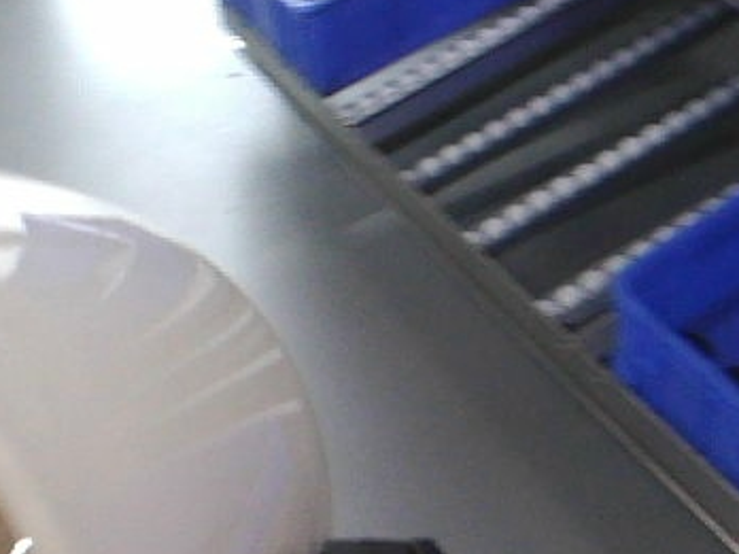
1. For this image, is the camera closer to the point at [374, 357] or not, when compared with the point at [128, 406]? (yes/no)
No
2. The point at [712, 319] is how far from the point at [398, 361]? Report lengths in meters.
About 0.40 m
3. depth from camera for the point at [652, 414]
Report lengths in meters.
About 1.10 m
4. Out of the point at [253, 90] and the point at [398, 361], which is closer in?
The point at [398, 361]
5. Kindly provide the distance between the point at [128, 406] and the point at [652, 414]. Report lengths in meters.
About 1.06 m
